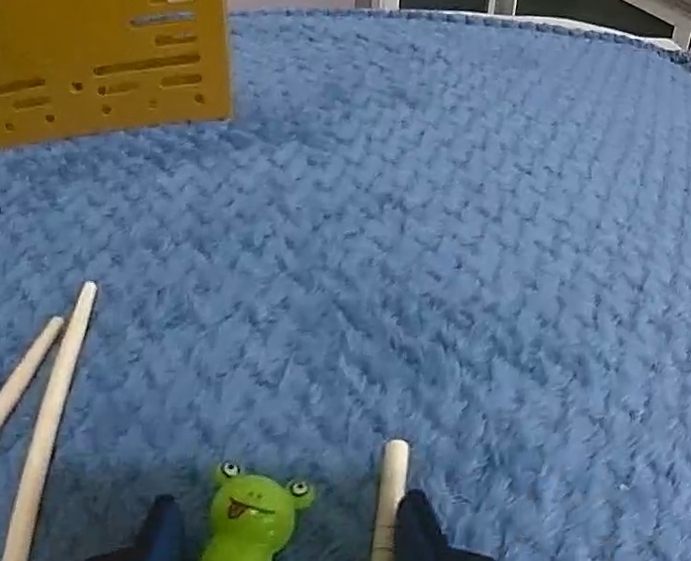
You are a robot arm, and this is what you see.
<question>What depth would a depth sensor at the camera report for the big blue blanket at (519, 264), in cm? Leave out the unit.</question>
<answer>19.8</answer>
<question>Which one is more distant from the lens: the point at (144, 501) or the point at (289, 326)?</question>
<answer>point at (289, 326)</answer>
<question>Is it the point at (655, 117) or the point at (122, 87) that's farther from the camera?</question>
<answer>point at (655, 117)</answer>
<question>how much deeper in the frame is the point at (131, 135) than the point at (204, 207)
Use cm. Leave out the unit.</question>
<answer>4.3</answer>
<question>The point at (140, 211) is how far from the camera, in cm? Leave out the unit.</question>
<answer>21.0</answer>
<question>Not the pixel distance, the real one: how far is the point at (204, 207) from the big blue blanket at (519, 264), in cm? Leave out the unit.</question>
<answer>11.7</answer>
